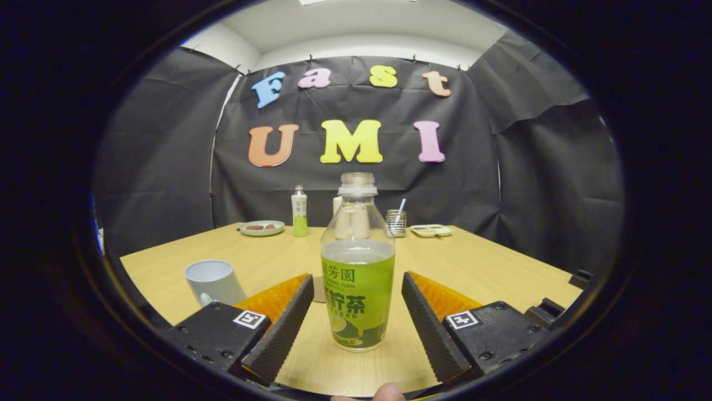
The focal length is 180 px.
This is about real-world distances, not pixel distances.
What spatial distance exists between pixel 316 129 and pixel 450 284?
39.64 inches

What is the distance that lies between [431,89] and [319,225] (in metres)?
1.189

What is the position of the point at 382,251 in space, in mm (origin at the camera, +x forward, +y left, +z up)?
(131, -16, -41)

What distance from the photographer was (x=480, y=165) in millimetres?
833

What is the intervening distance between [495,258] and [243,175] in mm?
1247

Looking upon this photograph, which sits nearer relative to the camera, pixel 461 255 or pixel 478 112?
pixel 461 255

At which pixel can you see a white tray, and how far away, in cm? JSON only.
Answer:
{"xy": [431, 230], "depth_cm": 65.7}

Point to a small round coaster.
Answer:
(318, 289)

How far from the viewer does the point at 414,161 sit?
0.899 metres

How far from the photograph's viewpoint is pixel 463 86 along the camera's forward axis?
802 mm

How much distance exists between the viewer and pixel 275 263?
1.235 feet

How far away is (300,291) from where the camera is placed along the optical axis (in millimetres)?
109

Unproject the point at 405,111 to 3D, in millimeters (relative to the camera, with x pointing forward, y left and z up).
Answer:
(893, -262, 623)

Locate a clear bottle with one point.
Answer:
(357, 267)

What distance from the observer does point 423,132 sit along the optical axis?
2.901 ft

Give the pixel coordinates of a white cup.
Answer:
[213, 281]

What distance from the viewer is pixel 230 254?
390 millimetres

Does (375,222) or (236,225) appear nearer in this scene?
(375,222)

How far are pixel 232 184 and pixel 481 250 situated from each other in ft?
4.195

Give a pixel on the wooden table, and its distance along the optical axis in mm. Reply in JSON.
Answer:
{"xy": [473, 267], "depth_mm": 338}

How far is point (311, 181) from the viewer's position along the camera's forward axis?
0.909 m

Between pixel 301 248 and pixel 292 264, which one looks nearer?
pixel 292 264

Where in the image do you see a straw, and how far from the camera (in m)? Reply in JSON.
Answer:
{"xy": [402, 205], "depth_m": 0.728}
